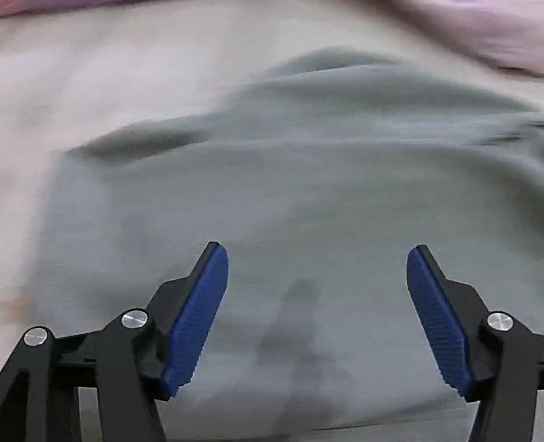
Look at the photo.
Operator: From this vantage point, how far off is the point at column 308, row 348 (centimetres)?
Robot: about 16.5 cm
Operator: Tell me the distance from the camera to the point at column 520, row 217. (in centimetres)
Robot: about 19.0 cm
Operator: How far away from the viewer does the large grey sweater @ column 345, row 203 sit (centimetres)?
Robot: about 21.1 cm
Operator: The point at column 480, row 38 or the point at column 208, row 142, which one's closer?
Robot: the point at column 208, row 142
